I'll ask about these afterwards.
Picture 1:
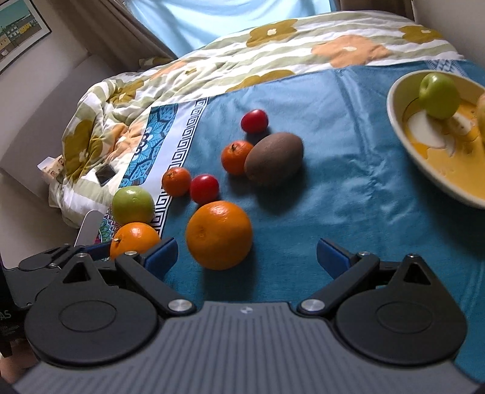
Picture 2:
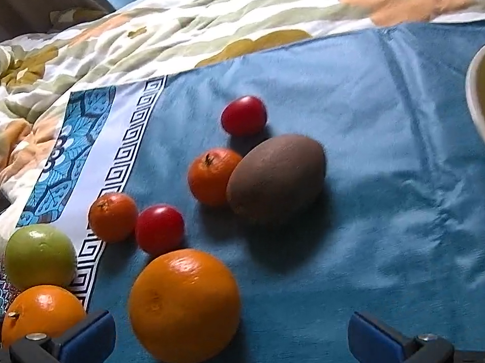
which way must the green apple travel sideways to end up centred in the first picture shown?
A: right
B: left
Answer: A
